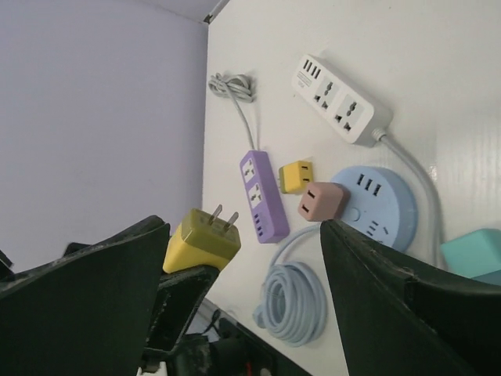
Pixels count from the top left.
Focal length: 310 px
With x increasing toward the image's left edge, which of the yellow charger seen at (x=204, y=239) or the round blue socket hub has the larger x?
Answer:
the yellow charger
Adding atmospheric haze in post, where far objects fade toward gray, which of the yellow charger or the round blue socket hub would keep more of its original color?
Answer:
the yellow charger
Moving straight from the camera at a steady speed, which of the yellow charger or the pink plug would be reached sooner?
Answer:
the yellow charger
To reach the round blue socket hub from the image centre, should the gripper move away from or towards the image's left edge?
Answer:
away from
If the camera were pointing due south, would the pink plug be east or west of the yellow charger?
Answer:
west
